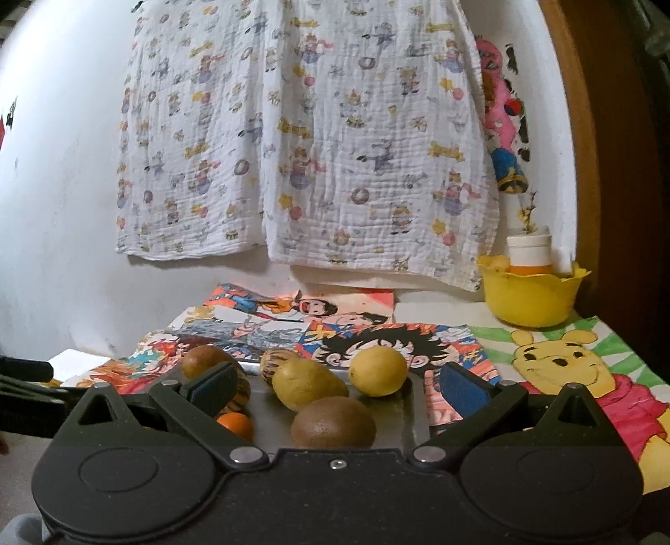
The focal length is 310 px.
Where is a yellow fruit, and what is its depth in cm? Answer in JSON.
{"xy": [377, 369], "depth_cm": 30.3}
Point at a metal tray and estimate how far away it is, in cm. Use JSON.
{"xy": [401, 417], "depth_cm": 27.8}
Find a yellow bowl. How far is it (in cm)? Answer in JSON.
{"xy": [536, 299], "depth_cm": 41.6}
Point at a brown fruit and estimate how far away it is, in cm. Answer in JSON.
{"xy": [331, 422], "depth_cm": 21.2}
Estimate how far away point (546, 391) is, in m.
0.28
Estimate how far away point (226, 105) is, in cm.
61.1
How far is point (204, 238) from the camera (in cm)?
69.3
